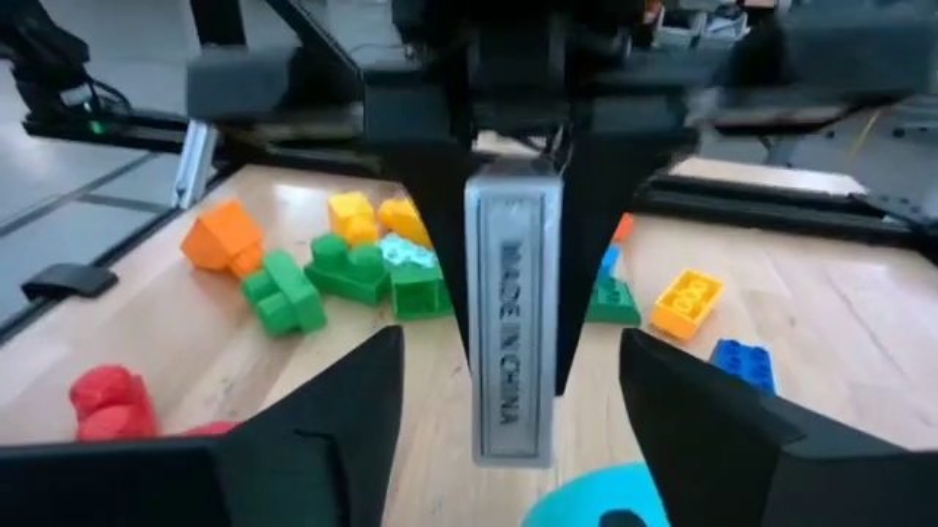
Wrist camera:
Q: If the gripper moves 0.5m forward, will its fingertips overshoot the orange brick at 223,240?
A: yes
Q: Which way across the photo must the blue brick at 740,359 be dragged so that it reaches the orange brick at 223,240? Answer right or left.
A: left
Q: To head to the orange brick at 223,240, should the blue brick at 740,359 move down or up in the image?
A: up
Q: If we drive the gripper forward 0.09m, do the fingertips stop short of the point where they'd be even with the blue brick at 740,359?
A: yes
